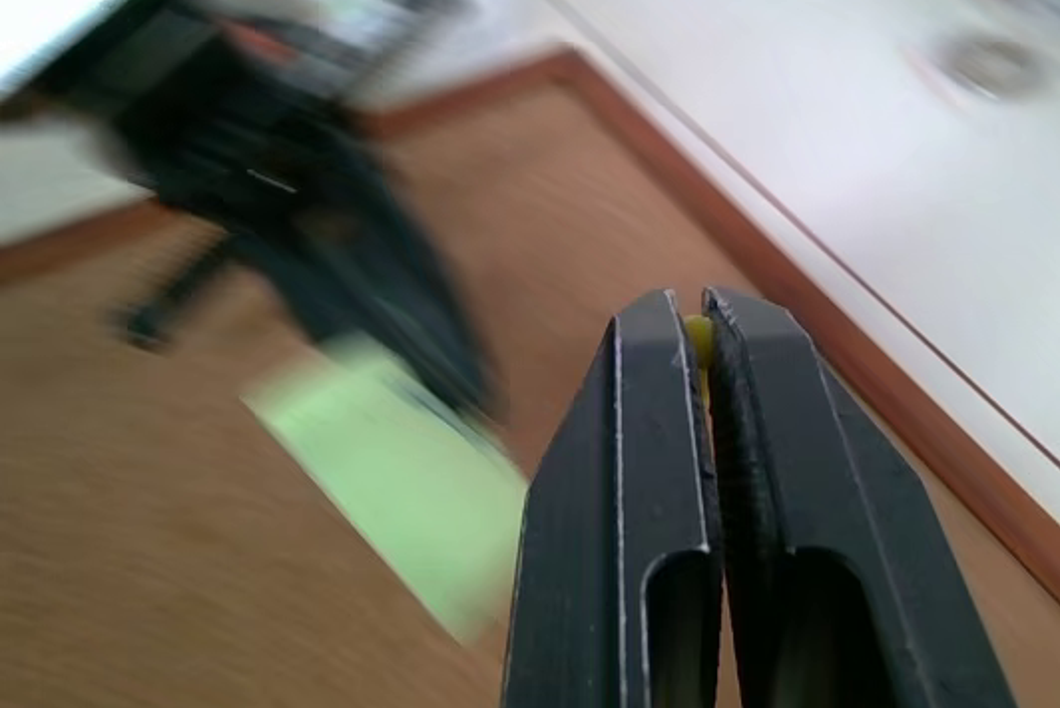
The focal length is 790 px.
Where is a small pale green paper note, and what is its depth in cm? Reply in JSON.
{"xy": [431, 493], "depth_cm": 14.9}
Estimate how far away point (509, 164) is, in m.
0.32
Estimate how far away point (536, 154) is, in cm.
32.0
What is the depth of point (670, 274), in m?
0.28
